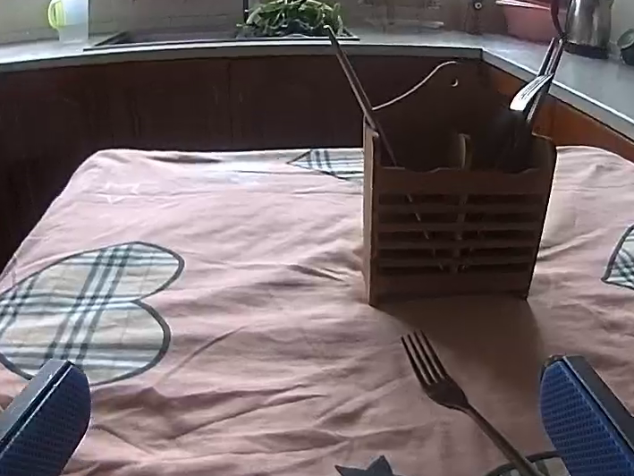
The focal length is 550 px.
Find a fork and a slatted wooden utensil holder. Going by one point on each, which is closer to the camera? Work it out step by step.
Fork: pixel (433, 376), depth: about 35.9 cm
Slatted wooden utensil holder: pixel (448, 231), depth: about 42.3 cm
Depths: 35.9 < 42.3
Answer: fork
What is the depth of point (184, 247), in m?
0.519
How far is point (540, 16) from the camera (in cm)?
169.6
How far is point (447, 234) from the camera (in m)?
0.424
